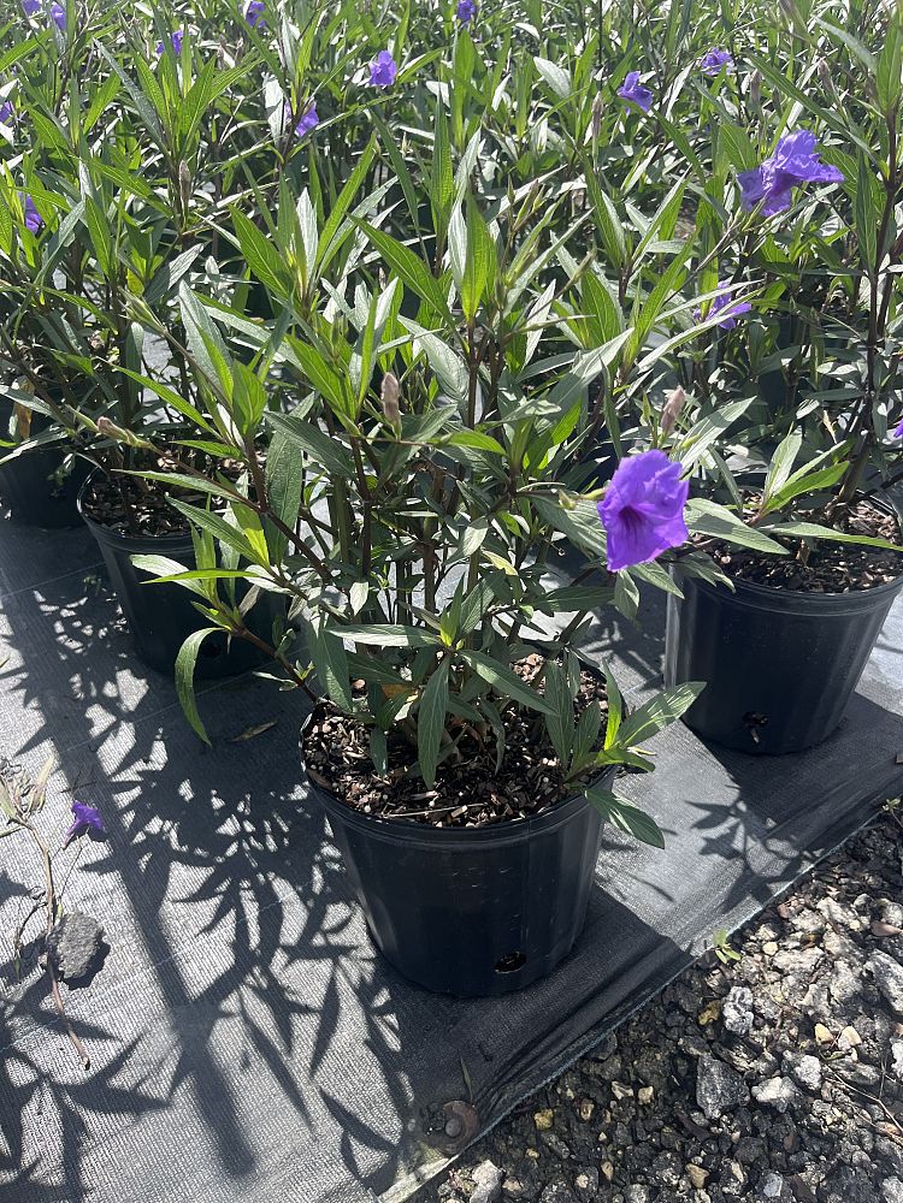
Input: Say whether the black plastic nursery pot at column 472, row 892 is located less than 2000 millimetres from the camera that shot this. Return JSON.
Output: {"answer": true}
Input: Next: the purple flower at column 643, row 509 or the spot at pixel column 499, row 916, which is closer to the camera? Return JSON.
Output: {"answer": "purple flower at column 643, row 509"}
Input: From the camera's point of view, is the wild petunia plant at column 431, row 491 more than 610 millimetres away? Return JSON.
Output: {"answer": true}
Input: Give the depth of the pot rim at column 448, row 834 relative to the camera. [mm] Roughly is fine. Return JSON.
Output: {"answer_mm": 1165}
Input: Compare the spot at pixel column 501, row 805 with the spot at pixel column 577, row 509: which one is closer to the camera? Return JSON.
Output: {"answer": "spot at pixel column 577, row 509"}
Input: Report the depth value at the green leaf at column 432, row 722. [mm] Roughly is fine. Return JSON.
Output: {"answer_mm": 1085}
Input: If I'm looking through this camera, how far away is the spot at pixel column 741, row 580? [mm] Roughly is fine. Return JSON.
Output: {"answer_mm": 1474}
